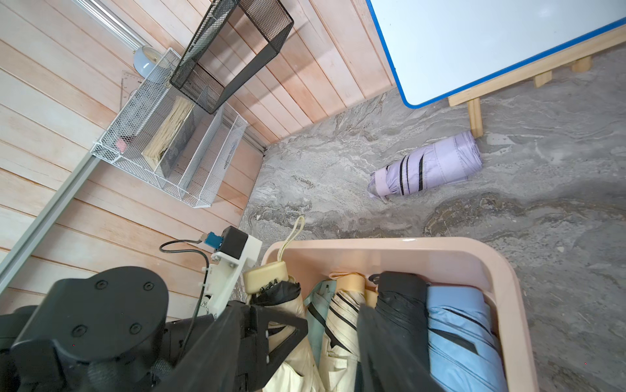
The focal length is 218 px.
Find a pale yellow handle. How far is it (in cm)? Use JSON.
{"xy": [267, 274], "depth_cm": 24.2}
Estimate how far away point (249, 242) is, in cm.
25.1
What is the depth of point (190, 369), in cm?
5.9
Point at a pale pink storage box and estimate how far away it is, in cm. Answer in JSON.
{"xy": [507, 271], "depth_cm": 15.8}
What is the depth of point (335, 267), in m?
0.33
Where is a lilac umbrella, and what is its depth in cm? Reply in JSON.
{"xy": [428, 166], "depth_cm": 35.1}
